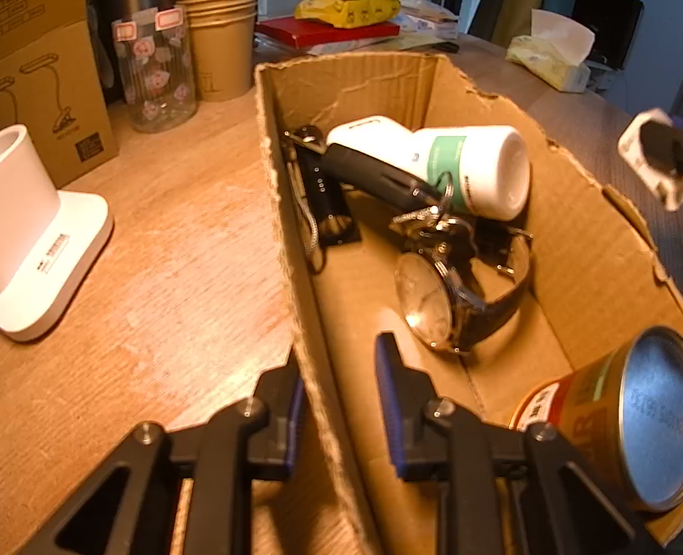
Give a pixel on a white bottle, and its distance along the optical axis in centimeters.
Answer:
(454,167), 13.5 centimeters

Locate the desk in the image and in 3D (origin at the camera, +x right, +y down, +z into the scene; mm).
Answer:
(149, 300), at (-92, 12, 144)

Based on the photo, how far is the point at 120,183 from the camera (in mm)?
196

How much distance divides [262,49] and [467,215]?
15.40 inches

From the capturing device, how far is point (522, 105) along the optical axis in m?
0.32

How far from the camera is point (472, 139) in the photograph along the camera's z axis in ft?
0.43

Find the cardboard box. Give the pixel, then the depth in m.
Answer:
(592, 244), 0.114 m

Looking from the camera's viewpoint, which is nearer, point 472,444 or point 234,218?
point 472,444

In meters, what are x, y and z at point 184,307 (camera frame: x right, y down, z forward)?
(-0.072, 0.015, 0.145)

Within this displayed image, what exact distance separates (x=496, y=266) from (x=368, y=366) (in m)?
0.09

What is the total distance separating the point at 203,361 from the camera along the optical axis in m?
0.13

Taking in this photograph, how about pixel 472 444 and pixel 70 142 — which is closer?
pixel 472 444

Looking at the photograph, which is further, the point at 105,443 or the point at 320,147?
the point at 320,147

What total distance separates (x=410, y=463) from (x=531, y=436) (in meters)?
0.03

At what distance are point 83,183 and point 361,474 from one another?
10.26 inches

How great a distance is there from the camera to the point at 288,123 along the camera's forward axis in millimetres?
203

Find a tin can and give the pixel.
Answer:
(642, 416)

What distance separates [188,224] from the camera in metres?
0.18

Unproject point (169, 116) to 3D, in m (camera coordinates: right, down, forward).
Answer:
(-0.142, -0.131, 0.231)

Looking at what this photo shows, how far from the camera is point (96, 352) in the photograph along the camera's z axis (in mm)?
124

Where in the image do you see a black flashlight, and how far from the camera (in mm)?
(326, 200), 165 mm

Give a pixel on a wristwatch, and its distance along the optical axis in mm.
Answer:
(448, 300), 112 mm

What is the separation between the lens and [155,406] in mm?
116
